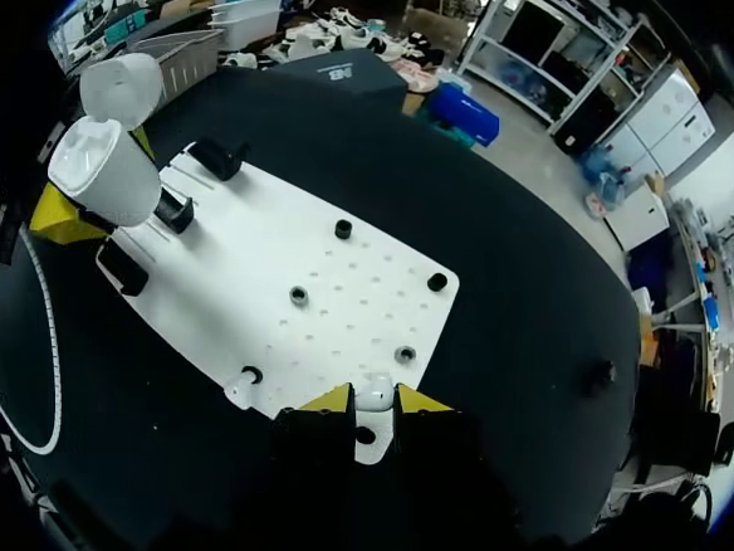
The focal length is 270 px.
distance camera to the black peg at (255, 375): 5.7 inches
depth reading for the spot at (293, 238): 7.5 inches
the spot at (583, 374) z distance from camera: 8.2 inches
